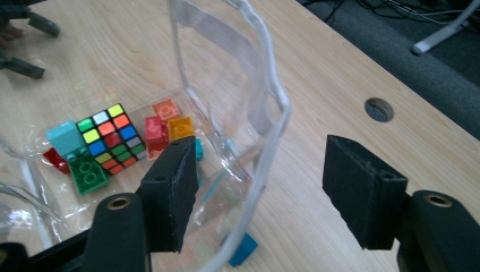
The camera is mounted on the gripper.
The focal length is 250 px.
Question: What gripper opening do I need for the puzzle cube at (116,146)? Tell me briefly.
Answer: Around 5.3 cm across.

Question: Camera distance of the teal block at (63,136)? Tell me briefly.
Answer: I'd estimate 28.2 cm.

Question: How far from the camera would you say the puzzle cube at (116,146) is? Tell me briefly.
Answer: It's 27.9 cm away.

